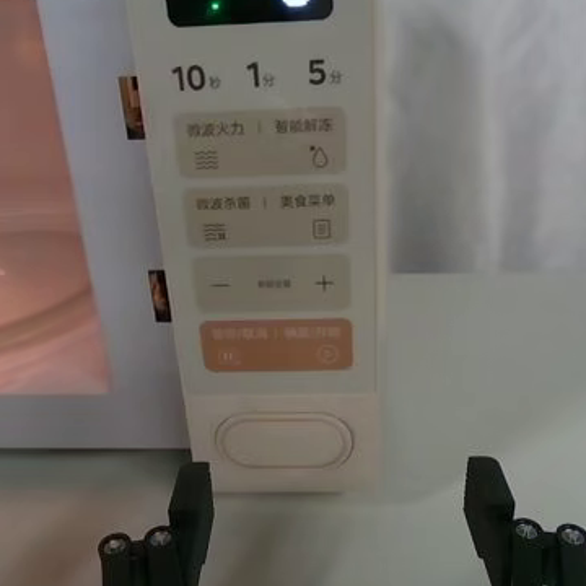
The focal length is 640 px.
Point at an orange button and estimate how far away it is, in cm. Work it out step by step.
Location: (264, 344)
Edges: (202, 347), (352, 344)
Size in the image = √((352 − 202)² + (347 − 344)²) = 150 px
Physical size ≈ 5.9 cm
Depth = focal length × physical size / size in the image = 640 × 5.9 / 150 = 25.2 cm
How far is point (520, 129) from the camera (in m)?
0.555
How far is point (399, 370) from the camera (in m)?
0.390
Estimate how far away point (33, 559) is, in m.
0.268
